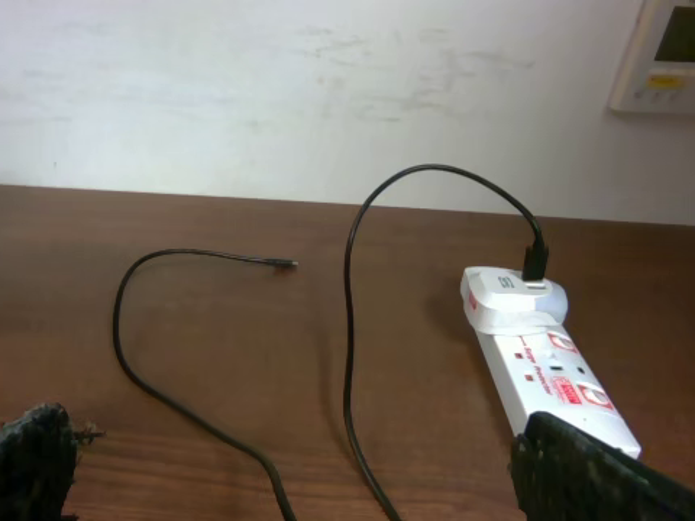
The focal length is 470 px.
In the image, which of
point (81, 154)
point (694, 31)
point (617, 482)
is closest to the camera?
point (617, 482)

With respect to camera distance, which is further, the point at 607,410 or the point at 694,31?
the point at 694,31

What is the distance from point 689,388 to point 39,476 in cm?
43.9

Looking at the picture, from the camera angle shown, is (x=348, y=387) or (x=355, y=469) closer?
(x=355, y=469)

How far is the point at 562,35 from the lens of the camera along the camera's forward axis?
0.537 metres

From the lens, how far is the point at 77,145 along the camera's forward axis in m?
0.574

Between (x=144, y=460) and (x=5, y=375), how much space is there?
137 mm

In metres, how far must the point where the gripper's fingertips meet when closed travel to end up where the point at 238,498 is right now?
0.198

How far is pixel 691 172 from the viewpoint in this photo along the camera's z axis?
0.625m

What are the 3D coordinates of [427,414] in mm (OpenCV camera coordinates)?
(54, 105, 328)

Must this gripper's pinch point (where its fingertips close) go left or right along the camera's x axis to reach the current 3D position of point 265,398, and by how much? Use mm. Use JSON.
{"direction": "left", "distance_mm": 47}

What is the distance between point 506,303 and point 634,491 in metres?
0.301

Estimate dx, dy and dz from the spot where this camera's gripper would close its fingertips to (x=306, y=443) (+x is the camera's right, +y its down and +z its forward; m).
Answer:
(-0.017, 0.081, 0.200)

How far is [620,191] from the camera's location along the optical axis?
0.635 m

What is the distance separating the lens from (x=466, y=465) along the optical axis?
0.971 ft

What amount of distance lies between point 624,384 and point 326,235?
31.5cm

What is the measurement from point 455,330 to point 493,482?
0.145 meters

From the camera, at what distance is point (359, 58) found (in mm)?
539

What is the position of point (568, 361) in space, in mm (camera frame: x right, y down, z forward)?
(155, 71, 350)

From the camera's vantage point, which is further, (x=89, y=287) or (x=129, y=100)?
(x=129, y=100)

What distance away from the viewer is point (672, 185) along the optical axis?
63.3 cm

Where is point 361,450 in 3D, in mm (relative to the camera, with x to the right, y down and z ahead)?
(8, 119, 295)

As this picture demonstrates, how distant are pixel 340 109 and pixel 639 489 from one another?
1.785ft

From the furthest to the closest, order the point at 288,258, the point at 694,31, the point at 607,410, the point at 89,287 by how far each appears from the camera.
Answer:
the point at 694,31 > the point at 288,258 > the point at 89,287 > the point at 607,410

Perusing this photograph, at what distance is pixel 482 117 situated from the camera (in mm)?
580

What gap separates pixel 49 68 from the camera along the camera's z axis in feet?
1.719

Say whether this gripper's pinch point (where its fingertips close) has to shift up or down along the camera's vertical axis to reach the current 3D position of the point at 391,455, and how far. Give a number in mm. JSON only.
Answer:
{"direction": "down", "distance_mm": 86}
